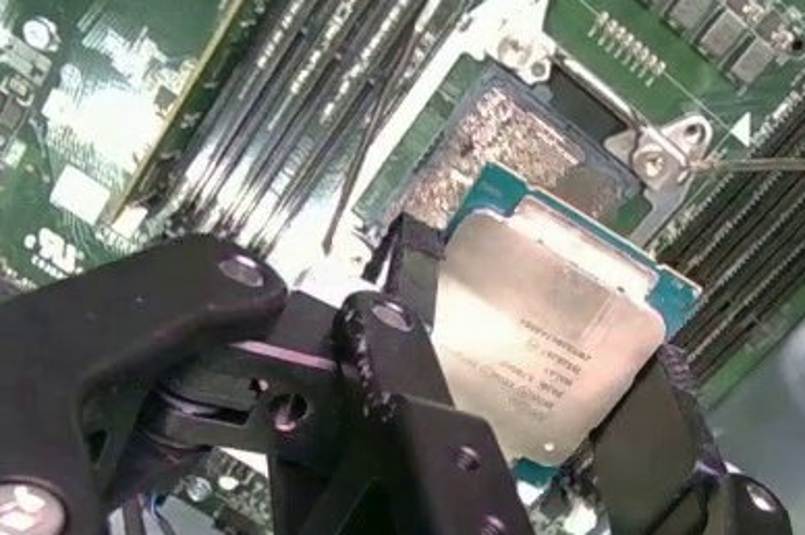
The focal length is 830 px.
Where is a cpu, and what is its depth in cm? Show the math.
Location: (557, 326)
Opposite edges: (438, 272), (625, 391)
Span in pixels = √((625 - 438)² + (391 - 272)²) = 222 px
True span ≈ 4.2 cm
Distance from the camera = focal length × true span / span in pixels = 830 × 4.2 / 222 = 15.7 cm
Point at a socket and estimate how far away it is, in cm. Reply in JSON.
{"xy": [534, 150], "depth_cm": 21.8}
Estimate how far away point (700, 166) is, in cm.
21.8
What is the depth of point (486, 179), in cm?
13.9
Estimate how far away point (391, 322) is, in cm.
11.3
